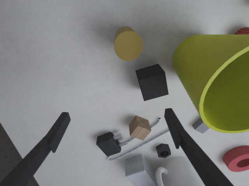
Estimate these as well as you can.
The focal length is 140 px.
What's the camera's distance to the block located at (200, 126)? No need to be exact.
roughly 0.24 m
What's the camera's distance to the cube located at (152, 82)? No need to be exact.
roughly 0.17 m
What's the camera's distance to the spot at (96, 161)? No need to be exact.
roughly 0.30 m
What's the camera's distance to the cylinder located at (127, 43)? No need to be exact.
roughly 0.13 m
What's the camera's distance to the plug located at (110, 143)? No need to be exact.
roughly 0.24 m
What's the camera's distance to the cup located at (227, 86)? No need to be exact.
roughly 0.16 m
